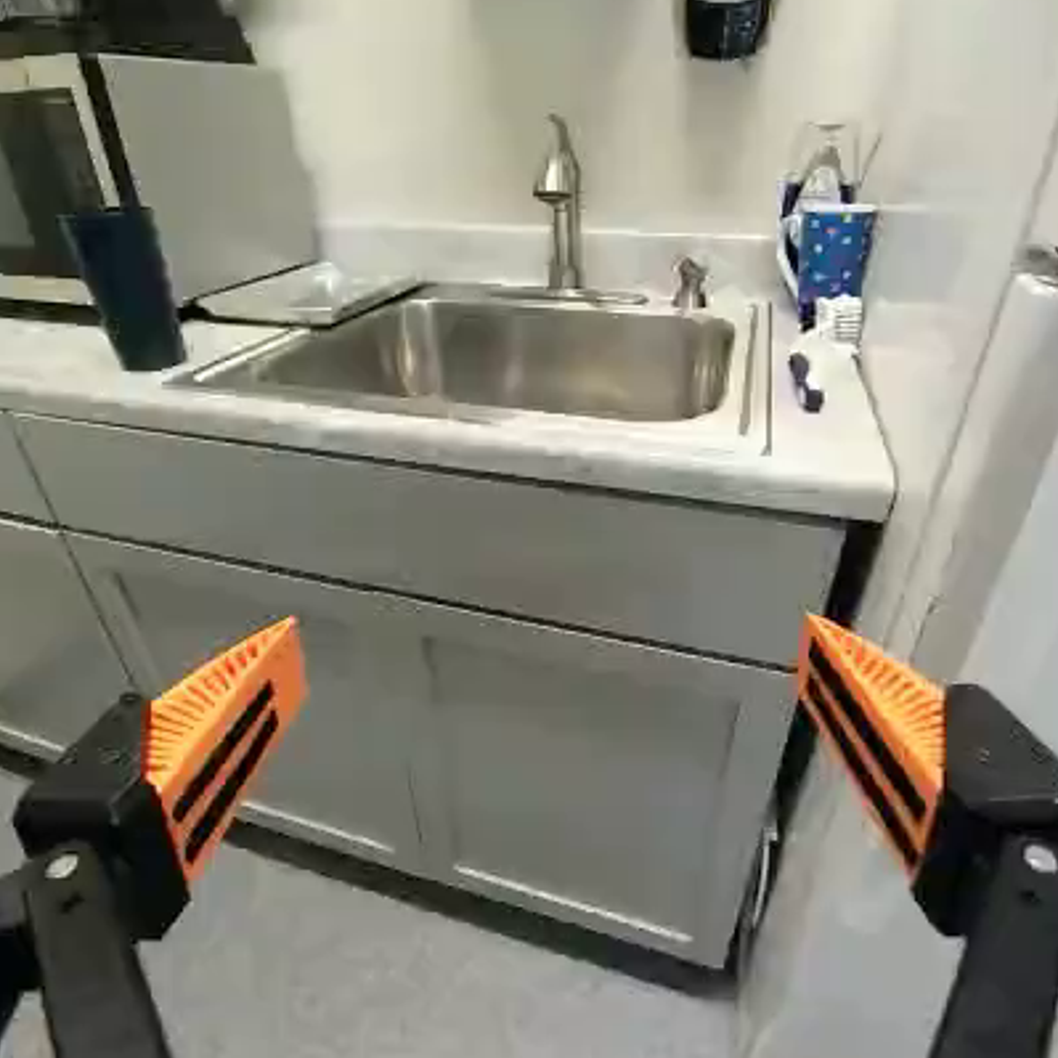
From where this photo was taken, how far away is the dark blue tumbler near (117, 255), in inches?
Roughly 24.7 inches.
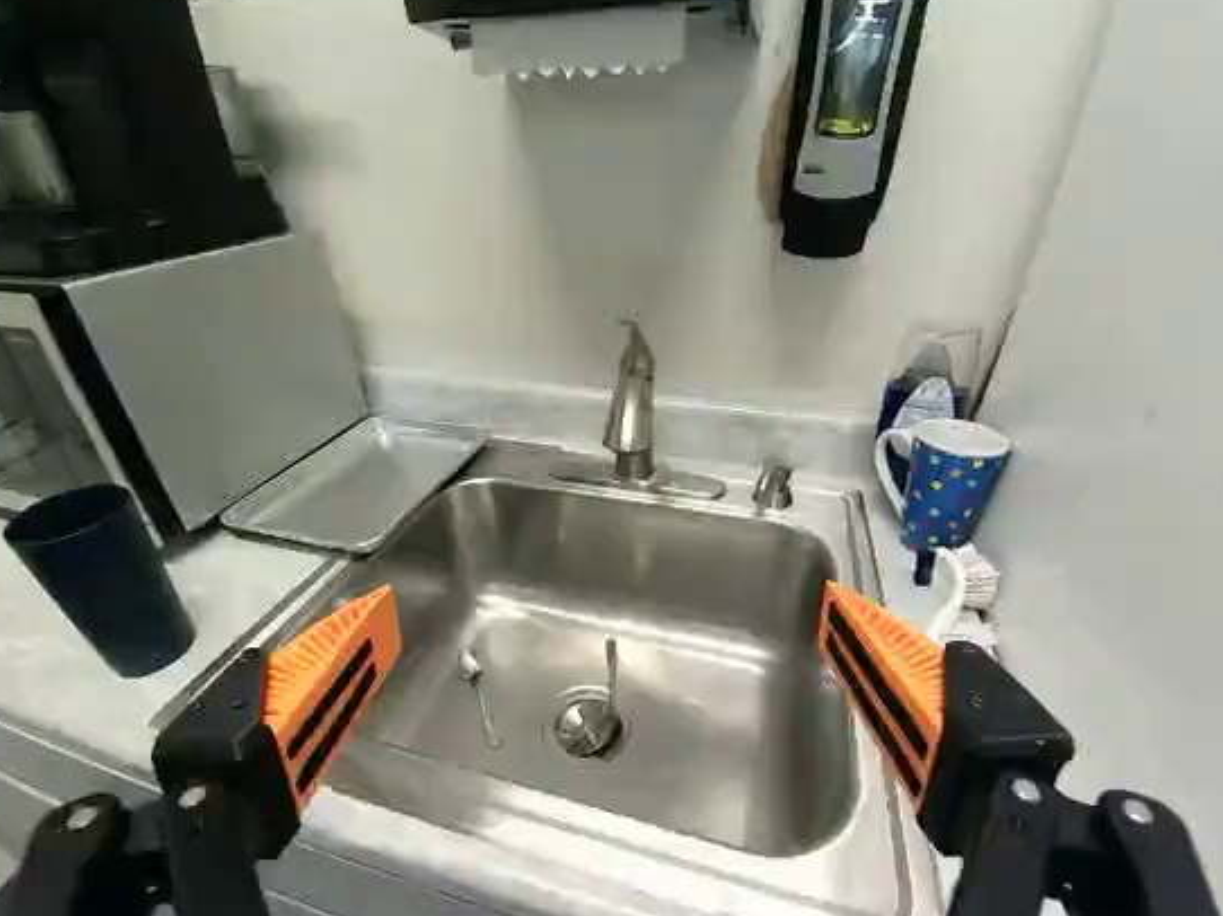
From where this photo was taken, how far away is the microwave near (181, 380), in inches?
Roughly 23.4 inches.
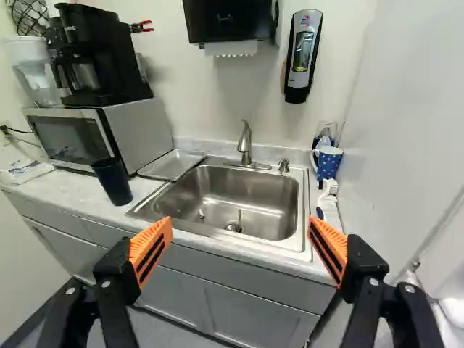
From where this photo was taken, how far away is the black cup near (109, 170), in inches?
Roughly 21.6 inches.
